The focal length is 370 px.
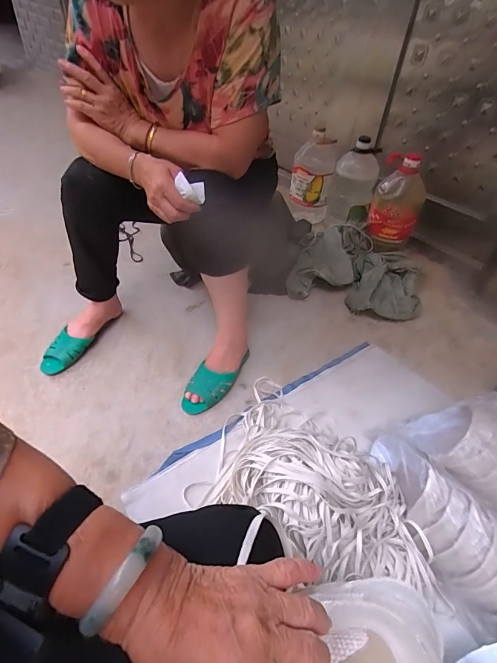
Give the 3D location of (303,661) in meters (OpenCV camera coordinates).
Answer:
(0.033, 0.198, 0.224)

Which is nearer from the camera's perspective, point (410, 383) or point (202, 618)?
point (202, 618)

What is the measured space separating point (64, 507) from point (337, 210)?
145.3 cm

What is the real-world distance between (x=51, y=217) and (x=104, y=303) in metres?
0.567

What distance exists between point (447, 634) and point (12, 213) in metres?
1.716

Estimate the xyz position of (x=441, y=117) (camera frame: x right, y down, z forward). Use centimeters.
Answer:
(65.4, -72.6, 126.8)

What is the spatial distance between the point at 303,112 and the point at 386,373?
4.379 ft

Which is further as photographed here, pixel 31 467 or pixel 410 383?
pixel 410 383

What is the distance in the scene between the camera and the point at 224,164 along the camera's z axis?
727mm

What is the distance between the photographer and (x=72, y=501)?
241 millimetres

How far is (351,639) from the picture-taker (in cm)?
27.3

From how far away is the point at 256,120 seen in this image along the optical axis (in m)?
0.695

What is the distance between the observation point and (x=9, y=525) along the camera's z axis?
0.728ft

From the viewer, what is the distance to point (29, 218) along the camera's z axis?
136.2cm

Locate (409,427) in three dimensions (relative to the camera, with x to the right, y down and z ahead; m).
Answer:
(0.340, 0.204, 0.792)

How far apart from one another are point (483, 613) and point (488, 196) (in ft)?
3.899

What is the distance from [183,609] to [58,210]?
1438 mm

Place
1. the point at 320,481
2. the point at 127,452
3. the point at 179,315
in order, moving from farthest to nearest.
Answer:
1. the point at 179,315
2. the point at 127,452
3. the point at 320,481

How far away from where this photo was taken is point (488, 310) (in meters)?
1.203

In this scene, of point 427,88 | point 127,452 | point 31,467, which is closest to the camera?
point 31,467

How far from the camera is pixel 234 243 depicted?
3.571 ft

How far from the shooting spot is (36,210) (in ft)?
4.504

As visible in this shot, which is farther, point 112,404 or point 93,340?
point 93,340
